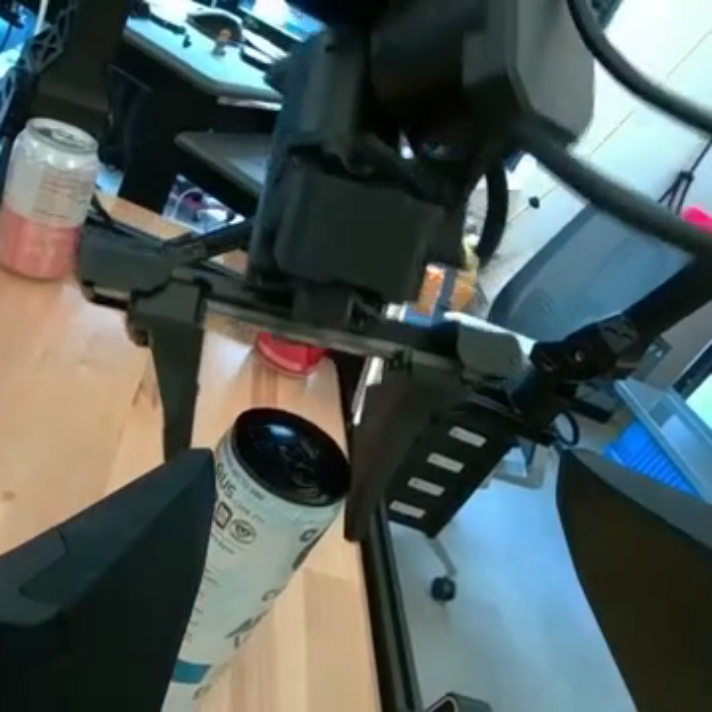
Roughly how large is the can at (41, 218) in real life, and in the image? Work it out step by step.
Actual size ≈ 12.8 cm
Endpoints: (29, 275), (63, 122)
Size in the image = √((63 - 29)² + (275 - 122)²) = 157 px
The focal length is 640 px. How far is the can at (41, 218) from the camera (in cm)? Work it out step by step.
Depth = focal length · actual size / size in the image = 640 · 12.8 / 157 = 52.2 cm
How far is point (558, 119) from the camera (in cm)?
20.8
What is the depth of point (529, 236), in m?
2.820
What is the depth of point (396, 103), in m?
0.234
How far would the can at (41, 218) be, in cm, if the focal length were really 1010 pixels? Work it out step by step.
Depth = focal length · actual size / size in the image = 1010 · 12.8 / 157 = 82.3 cm
